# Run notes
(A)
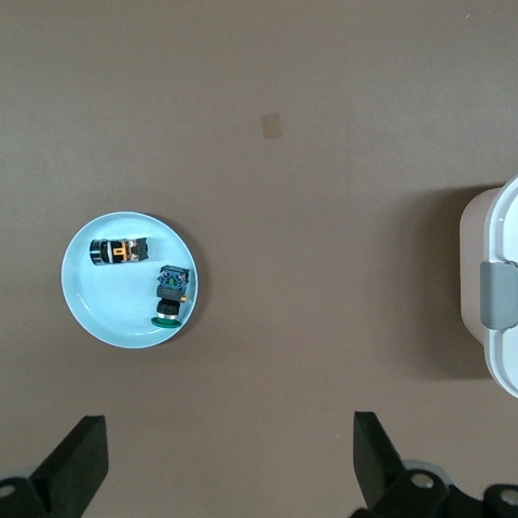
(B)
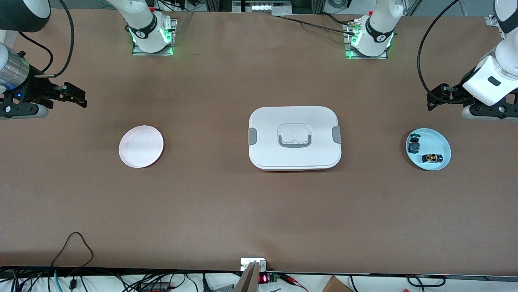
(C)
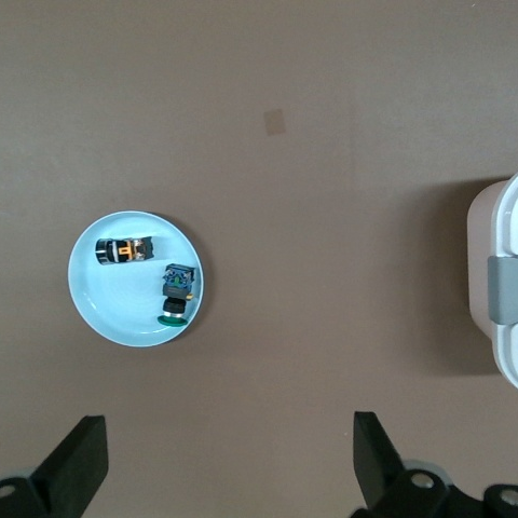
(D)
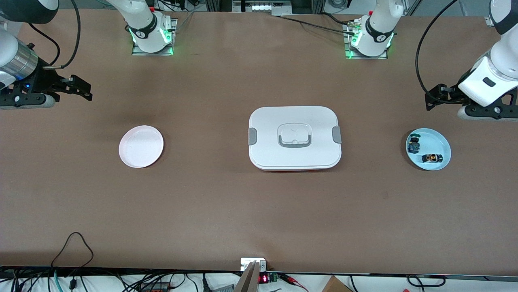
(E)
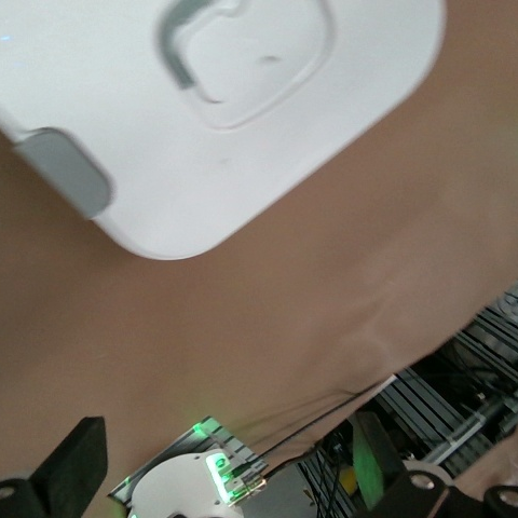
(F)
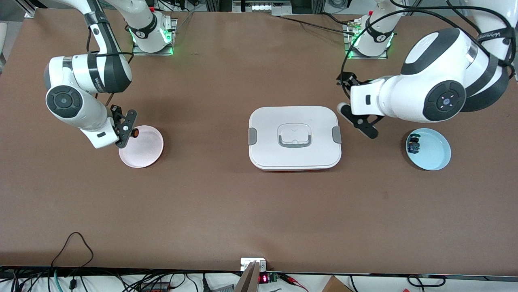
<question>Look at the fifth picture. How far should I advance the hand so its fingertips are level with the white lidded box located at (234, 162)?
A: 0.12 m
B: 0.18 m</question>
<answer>B</answer>
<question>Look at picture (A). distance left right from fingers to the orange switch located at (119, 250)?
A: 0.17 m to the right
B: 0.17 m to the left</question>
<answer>B</answer>
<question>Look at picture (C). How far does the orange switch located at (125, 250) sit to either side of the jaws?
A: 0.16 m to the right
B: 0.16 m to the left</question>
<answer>B</answer>
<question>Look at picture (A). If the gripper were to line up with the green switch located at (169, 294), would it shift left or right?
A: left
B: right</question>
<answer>A</answer>
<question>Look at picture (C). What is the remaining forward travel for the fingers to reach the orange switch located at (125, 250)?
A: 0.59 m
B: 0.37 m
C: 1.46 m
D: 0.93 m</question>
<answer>B</answer>
